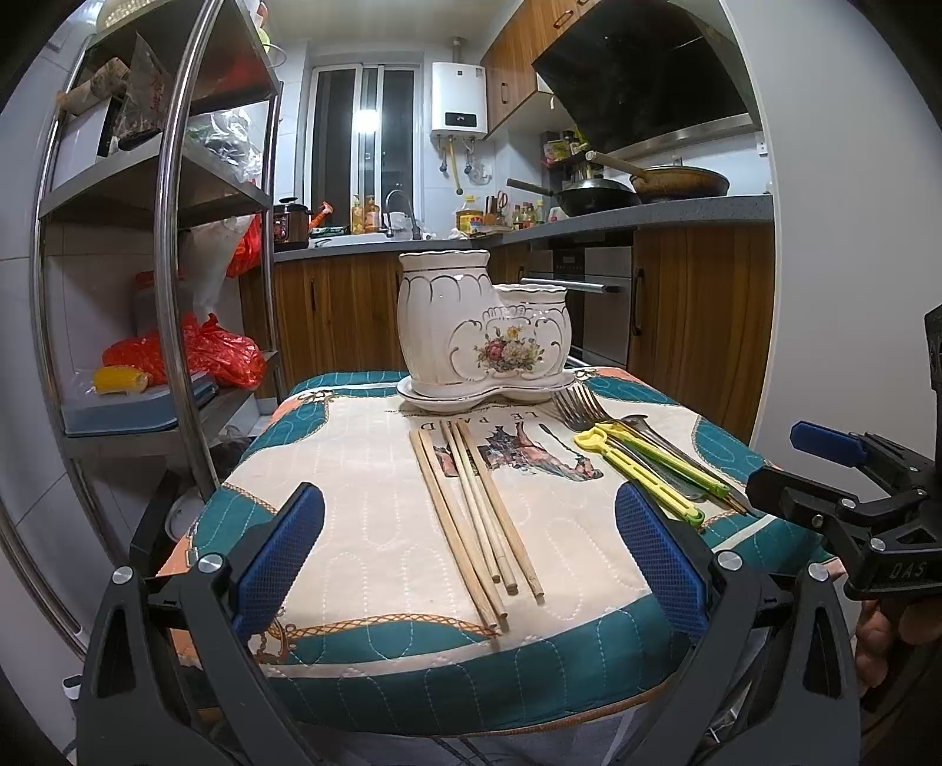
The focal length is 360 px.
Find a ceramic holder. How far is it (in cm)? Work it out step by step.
Position in the image: (484, 330)
Opposite edges: (398, 327), (570, 319)
Span in pixels = √((570 − 398)² + (327 − 319)²) = 172 px
Real span ≈ 16.4 cm
Depth = focal length × real span / span in pixels = 360 × 16.4 / 172 = 34.3 cm
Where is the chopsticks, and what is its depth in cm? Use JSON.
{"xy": [477, 513], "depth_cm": 19.9}
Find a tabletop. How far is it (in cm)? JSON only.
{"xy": [354, 501], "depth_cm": 20.8}
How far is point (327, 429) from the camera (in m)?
0.309
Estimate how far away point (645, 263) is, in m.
0.686
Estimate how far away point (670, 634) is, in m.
0.110
